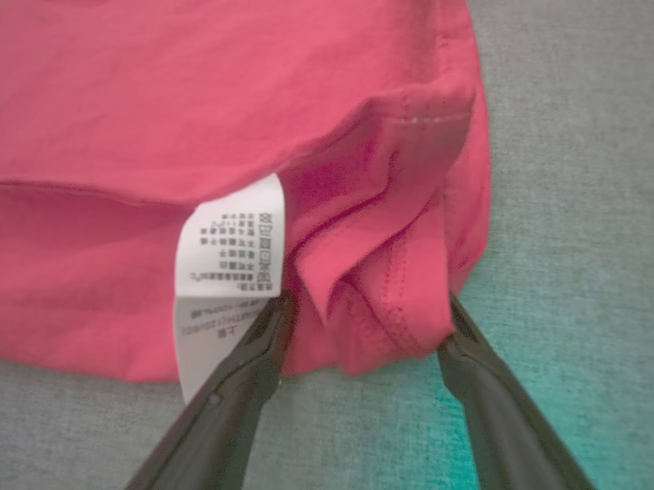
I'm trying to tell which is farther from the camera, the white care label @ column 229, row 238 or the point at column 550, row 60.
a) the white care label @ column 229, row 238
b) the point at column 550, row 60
b)
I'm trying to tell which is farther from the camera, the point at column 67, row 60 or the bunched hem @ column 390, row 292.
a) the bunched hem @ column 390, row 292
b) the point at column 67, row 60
b)
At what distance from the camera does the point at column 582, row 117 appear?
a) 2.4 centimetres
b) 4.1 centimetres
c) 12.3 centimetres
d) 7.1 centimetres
c)
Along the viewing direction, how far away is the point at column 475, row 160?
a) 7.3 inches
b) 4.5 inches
b)
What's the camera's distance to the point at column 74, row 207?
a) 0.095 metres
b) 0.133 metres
b)
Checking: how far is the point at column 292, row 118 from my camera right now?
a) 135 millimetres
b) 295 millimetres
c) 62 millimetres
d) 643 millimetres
a)
